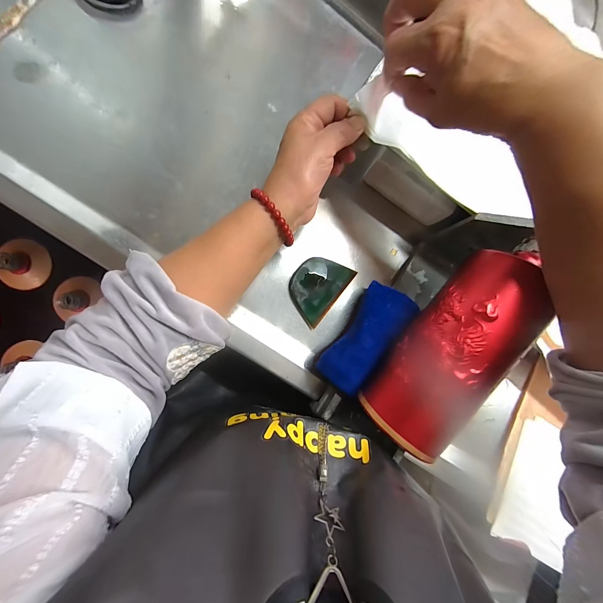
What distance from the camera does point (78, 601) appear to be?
0.363 feet

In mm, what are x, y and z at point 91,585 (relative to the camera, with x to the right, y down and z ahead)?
(-91, 123, 118)

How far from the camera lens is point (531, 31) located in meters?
0.159

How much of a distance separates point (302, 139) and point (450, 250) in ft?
0.672

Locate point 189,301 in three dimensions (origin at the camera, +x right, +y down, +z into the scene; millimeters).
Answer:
(-87, 0, 211)

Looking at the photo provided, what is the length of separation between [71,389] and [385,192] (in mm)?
357

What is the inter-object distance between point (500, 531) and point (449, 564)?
0.315 metres

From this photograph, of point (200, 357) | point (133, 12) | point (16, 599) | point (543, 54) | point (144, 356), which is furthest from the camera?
point (133, 12)

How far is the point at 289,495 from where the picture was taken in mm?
169

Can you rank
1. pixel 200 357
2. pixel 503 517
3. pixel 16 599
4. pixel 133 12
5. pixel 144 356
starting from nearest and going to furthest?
1. pixel 16 599
2. pixel 144 356
3. pixel 200 357
4. pixel 133 12
5. pixel 503 517

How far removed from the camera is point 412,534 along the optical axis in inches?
6.36

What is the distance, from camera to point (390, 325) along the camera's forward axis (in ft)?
0.909

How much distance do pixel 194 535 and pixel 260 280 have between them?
22.3cm

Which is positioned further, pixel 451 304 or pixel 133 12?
pixel 133 12

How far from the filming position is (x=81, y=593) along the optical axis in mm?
114

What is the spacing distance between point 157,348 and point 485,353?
25.4 cm

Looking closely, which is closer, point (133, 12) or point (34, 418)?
point (34, 418)

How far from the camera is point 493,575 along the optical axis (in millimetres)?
305

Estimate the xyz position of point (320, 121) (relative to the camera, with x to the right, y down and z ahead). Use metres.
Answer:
(0.017, -0.164, 0.247)

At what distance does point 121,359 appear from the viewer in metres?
0.210

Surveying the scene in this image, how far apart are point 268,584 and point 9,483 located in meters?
0.138

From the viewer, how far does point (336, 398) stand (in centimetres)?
28.4
